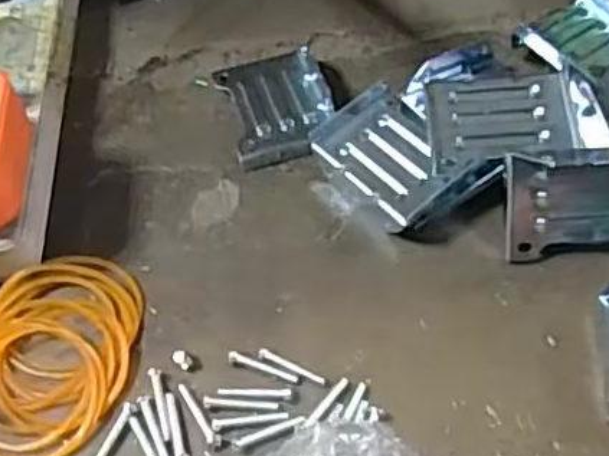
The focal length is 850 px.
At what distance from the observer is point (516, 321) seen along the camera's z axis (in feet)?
1.10

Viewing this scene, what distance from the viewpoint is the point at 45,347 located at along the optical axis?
1.095ft

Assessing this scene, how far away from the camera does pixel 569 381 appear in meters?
0.32

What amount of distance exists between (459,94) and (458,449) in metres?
0.14

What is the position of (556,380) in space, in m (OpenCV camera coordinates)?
(0.092, 0.056, 0.320)

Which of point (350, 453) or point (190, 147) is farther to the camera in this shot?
point (190, 147)

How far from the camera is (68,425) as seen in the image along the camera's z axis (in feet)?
1.02

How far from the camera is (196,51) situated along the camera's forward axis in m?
0.42

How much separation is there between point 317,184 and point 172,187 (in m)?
0.06

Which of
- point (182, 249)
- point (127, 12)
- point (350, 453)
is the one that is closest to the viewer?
point (350, 453)

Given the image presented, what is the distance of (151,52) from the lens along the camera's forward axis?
42.6 cm

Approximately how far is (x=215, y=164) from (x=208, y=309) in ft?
0.24

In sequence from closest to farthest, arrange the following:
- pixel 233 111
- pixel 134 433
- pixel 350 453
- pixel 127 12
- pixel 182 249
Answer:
pixel 350 453, pixel 134 433, pixel 182 249, pixel 233 111, pixel 127 12

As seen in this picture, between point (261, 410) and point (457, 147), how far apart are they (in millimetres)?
131

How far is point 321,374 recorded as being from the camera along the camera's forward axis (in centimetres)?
32.2

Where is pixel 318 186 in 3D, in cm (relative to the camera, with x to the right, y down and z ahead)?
(0.6, -1.8, 37.3)

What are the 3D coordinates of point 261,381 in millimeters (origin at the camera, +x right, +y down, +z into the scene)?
(-16, 57, 321)

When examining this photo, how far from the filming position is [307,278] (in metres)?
0.35

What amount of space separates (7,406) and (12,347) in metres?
0.03

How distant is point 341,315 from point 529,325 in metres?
0.07

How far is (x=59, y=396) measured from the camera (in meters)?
0.32

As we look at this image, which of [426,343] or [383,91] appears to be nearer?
[426,343]

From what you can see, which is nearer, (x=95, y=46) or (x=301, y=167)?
(x=301, y=167)
